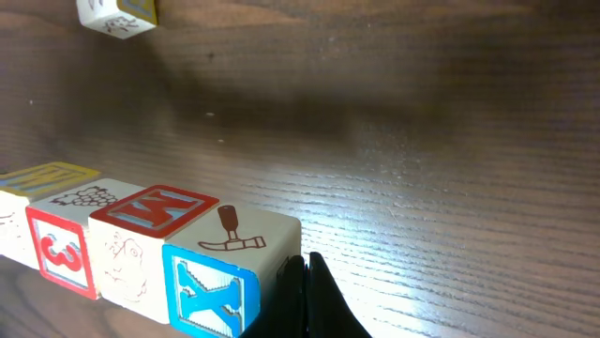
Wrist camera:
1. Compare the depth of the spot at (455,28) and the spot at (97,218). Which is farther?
The spot at (455,28)
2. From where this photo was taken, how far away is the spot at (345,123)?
About 0.161 meters
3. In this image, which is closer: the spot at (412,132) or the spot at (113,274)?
The spot at (113,274)
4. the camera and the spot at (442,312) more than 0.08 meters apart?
Yep
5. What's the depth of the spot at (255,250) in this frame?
About 0.083 meters
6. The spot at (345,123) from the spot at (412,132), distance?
About 0.034 meters
